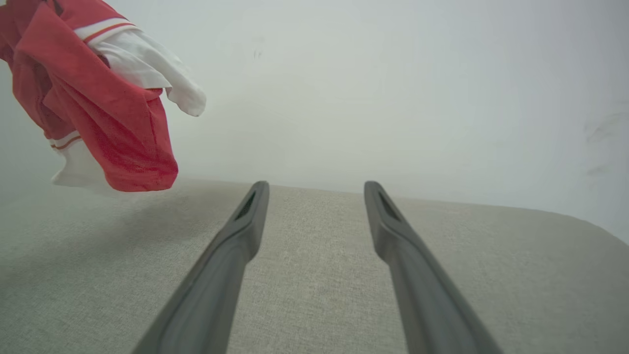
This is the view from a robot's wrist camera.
- Between point (x=507, y=266) and point (x=66, y=33), what's closest to the camera?
A. point (x=66, y=33) B. point (x=507, y=266)
- A
- Can you tell how far point (x=454, y=61) is from the camera?
A. 46.4 cm B. 86.2 cm
- A
- What distance separates point (x=341, y=166) from the camera?
A. 28.9 cm B. 60.3 cm C. 264.0 cm D. 126.2 cm
- B
- Depth to point (x=573, y=320), please.
A. 44.9 cm B. 96.9 cm C. 208.9 cm D. 20.8 cm
- D
- Point (x=510, y=96) to point (x=507, y=266), how far?
A. 74.6 cm B. 36.6 cm C. 18.0 cm D. 151.8 cm
- B
- Less than 20 cm between the lens and point (x=434, y=144)?
A. Yes B. No
- B
- Straight-line distance, point (x=573, y=320) to point (x=341, y=166)?
A. 46.1 cm B. 202.3 cm C. 22.0 cm D. 96.5 cm
- A
- From this vantage point, how far off is point (x=510, y=96)?
A. 46.4 cm B. 14.2 cm C. 25.6 cm D. 7.8 cm
- A
